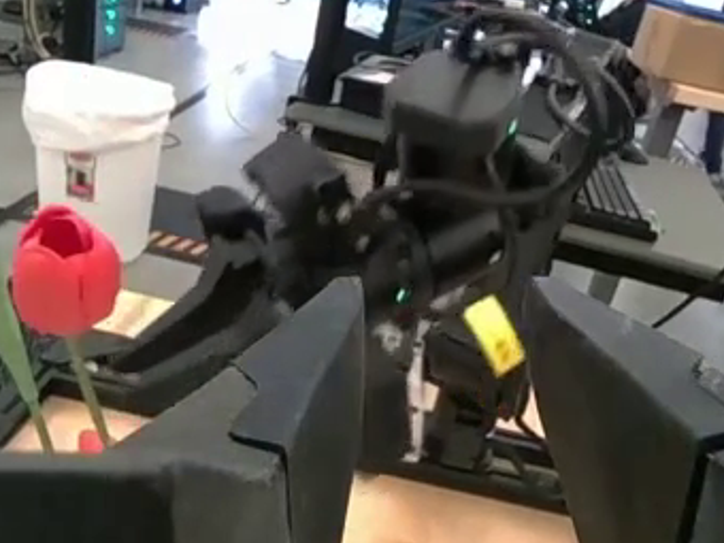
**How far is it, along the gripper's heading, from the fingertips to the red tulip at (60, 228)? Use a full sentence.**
The approach depth from the fingertips to the red tulip at (60, 228) is about 14.9 centimetres.

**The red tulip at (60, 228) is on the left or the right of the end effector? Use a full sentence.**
With the gripper as reference, the red tulip at (60, 228) sits to the left.

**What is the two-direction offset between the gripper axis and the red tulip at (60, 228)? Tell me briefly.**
Shift 13.6 centimetres left and 4.6 centimetres down.

